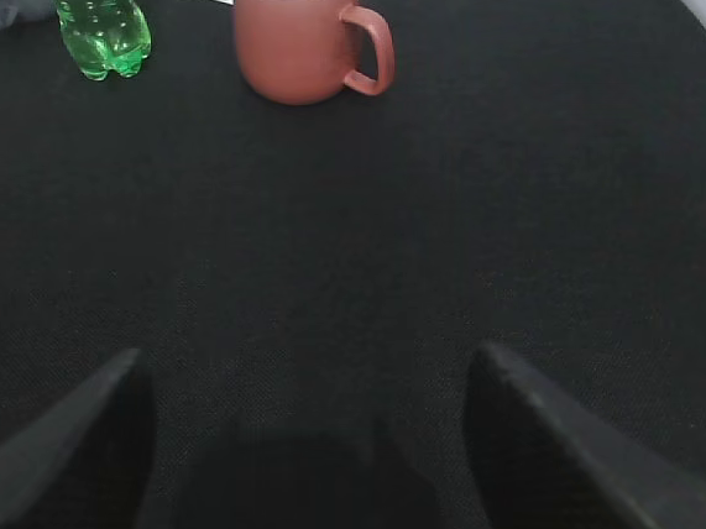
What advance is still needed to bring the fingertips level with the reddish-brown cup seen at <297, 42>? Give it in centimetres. Approximately 21.5 cm.
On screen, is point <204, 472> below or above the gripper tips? Below.
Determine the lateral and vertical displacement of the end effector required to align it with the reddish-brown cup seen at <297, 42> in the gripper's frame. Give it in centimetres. 0.3 cm to the left and 5.0 cm up.
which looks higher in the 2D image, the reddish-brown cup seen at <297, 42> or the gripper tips The reddish-brown cup seen at <297, 42>.
